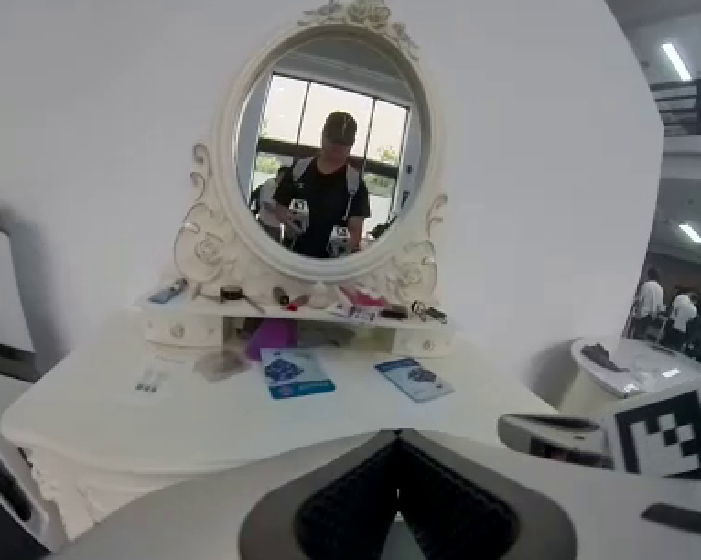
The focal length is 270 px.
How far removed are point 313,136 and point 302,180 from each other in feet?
0.355

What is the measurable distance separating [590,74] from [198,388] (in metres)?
1.548

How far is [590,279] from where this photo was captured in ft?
3.034

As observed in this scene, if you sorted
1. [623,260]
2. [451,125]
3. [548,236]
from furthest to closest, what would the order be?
1. [623,260]
2. [548,236]
3. [451,125]

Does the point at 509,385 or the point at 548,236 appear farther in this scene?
the point at 548,236

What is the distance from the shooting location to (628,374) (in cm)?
63.9

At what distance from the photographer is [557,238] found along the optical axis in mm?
825

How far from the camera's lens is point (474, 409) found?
456mm

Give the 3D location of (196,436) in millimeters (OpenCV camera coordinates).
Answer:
(-211, 202, 321)

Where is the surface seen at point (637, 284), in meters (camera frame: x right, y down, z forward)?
(1.604, -0.005, 1.067)

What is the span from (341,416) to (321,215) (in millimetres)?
460

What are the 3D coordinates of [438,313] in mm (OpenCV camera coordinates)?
(231, 89, 699)

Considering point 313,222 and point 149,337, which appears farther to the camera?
point 313,222

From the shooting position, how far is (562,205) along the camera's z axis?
798 millimetres

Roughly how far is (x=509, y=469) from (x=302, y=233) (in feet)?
2.143

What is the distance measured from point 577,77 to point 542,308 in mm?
902

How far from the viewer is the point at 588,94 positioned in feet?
2.347

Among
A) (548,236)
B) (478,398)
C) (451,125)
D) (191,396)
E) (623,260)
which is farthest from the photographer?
(623,260)

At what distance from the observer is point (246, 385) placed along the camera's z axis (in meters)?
0.448

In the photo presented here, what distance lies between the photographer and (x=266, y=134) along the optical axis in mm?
601

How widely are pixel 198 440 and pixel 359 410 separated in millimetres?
243

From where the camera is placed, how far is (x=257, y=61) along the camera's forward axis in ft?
1.706

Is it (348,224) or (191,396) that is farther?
(348,224)
